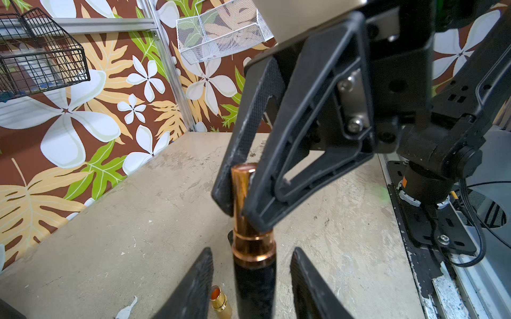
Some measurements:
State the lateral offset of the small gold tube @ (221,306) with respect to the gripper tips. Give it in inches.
1.6 left
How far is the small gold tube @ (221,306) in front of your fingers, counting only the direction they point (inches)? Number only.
2.2
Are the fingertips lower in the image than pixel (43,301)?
no
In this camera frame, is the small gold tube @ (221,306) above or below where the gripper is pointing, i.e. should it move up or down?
down
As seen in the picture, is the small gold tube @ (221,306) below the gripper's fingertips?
yes
